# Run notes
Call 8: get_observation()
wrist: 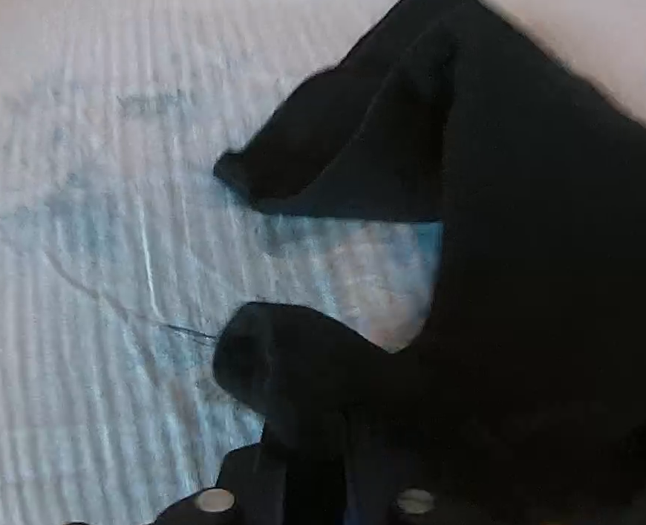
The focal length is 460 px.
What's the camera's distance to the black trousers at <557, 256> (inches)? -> 6.0
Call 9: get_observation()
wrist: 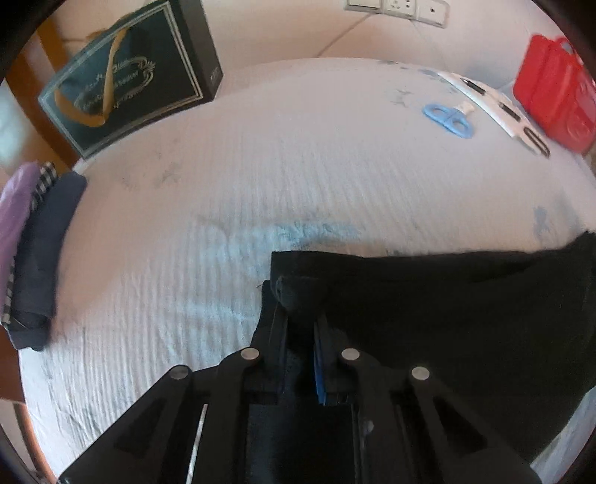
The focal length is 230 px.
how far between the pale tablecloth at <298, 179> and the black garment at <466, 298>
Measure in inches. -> 5.8
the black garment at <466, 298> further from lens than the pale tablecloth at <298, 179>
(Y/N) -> N
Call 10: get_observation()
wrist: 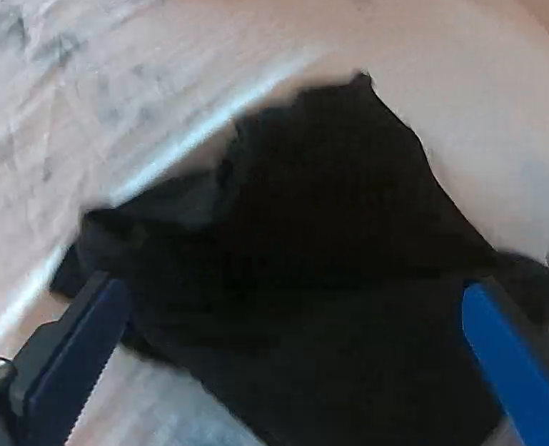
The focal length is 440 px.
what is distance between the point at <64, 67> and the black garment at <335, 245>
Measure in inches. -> 6.7
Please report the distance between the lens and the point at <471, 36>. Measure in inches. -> 13.5
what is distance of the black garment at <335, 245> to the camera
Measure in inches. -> 8.0
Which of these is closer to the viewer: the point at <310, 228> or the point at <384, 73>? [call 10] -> point at <310, 228>
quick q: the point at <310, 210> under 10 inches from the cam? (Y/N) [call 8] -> Y
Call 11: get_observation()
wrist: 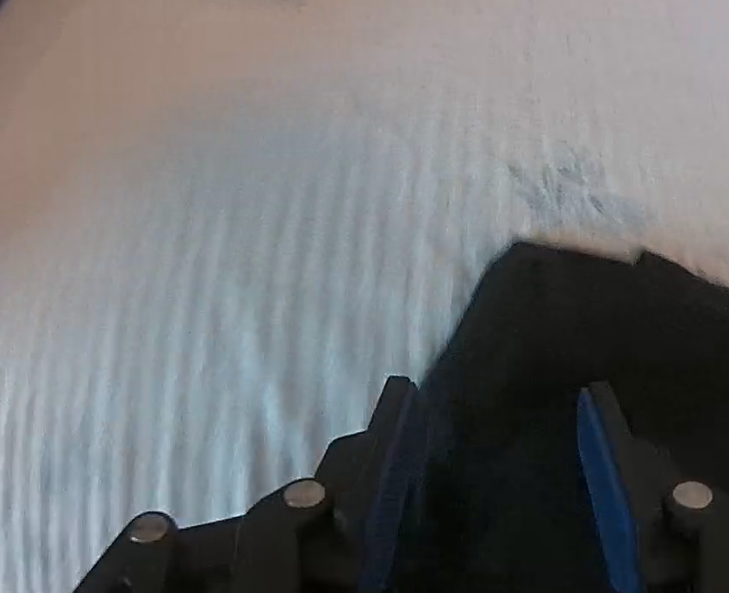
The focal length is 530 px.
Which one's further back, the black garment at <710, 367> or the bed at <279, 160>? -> bed
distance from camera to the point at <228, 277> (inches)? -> 6.4
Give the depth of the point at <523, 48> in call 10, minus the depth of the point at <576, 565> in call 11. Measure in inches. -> 10.0
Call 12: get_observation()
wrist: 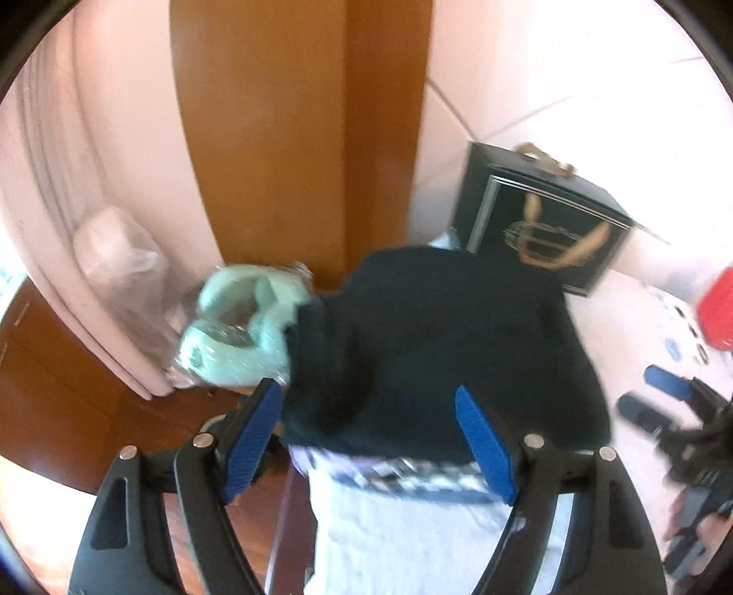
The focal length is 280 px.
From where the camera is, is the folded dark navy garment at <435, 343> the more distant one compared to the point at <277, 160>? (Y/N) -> N
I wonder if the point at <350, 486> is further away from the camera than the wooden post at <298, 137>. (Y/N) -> N
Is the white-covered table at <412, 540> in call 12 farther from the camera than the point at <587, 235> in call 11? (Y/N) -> Y
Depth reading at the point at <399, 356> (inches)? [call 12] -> 8.0
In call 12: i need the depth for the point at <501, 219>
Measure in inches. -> 13.2
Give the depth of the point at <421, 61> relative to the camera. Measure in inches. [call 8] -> 6.7
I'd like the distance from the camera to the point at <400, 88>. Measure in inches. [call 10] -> 11.1
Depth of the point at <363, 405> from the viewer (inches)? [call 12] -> 7.2
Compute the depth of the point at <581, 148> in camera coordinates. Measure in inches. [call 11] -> 7.0
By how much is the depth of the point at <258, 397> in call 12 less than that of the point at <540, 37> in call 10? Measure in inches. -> 12.1
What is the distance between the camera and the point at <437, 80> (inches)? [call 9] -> 10.1
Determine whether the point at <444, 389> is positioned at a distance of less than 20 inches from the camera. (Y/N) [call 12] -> Y
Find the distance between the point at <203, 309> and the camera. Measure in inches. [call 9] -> 5.3
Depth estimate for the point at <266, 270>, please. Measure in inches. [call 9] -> 5.6
